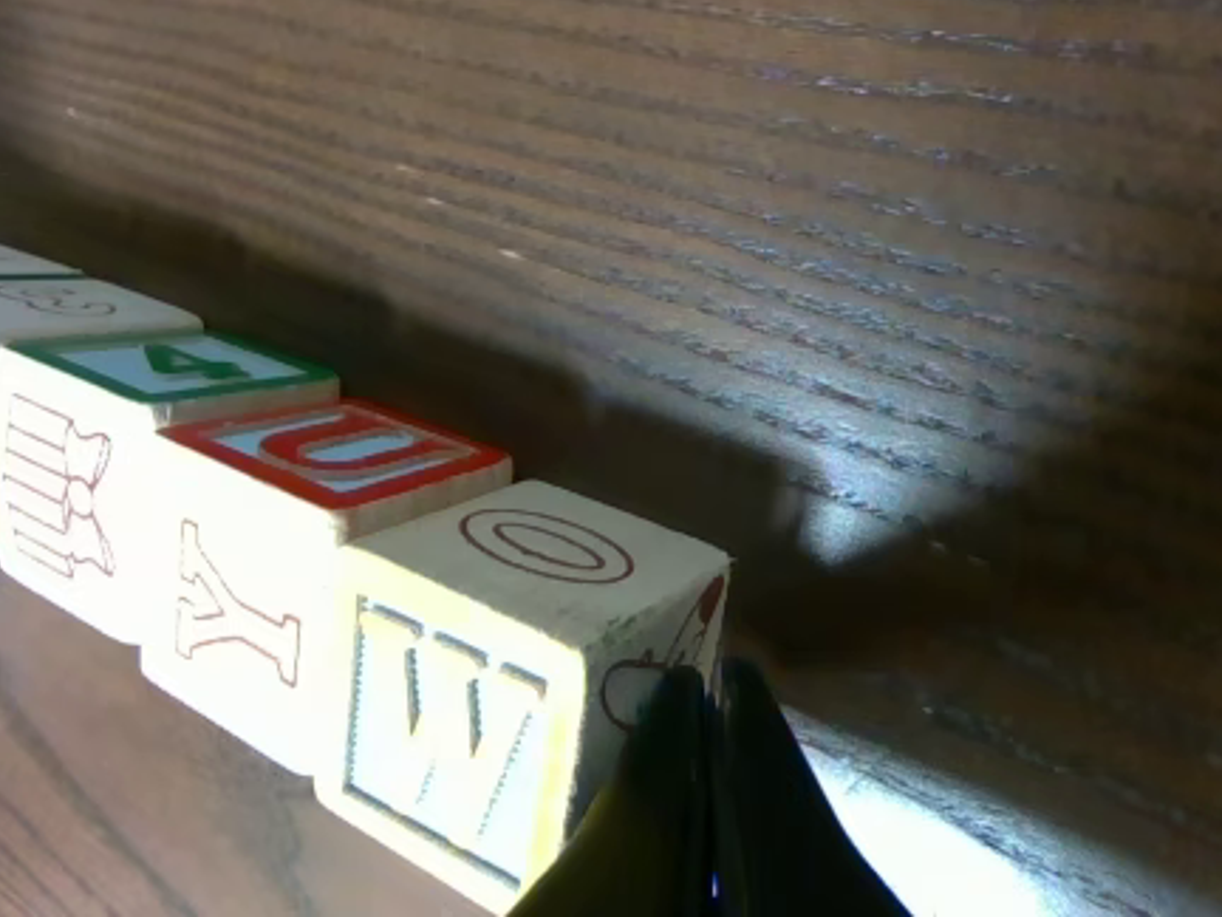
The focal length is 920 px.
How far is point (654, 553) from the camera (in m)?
0.10
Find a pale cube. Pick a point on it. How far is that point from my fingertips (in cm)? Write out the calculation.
Where the fingertips would meet: at (685, 741), depth ≈ 9.5 cm
Pale cube: at (284, 482), depth ≈ 9.2 cm
Ahead = object depth − fingertip depth = 9.2 − 9.5 = -0.3 cm
Right of the fingertips ≈ -4.0 cm
Down from the fingertips ≈ -2.7 cm
Straight-line distance = √(ahead² + right² + down²) = √((-0.3)² + (-4.0)² + (-2.7)²) = 4.8 cm
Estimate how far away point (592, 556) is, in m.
0.09
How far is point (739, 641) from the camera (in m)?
0.10
